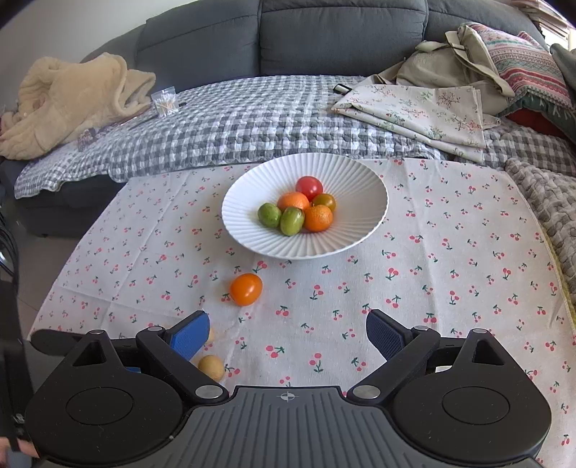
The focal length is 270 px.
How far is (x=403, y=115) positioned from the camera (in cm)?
42.8

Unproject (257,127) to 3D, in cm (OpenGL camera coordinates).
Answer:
(-6.1, 23.4, -47.8)

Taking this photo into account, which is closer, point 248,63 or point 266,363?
point 266,363

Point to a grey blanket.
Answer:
(547, 202)

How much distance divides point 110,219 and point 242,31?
31.78 inches

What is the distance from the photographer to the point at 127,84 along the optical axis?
2.576ft

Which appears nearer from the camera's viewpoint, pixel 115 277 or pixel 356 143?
pixel 115 277

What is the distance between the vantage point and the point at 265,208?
32.9 centimetres

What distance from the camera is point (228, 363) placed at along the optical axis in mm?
244

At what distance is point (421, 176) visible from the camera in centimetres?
38.0

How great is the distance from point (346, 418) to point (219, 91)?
0.906 meters

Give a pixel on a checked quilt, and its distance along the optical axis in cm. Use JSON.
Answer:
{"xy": [234, 133], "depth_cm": 48.4}

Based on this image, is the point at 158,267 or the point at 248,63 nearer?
the point at 158,267

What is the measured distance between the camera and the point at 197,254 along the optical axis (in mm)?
352

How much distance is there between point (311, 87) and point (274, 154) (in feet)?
1.184

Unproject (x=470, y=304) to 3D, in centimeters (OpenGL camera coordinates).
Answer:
(19.7, -6.0, -24.0)

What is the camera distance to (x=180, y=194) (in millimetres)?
458

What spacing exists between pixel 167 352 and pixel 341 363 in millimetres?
192

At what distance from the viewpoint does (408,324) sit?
0.243m
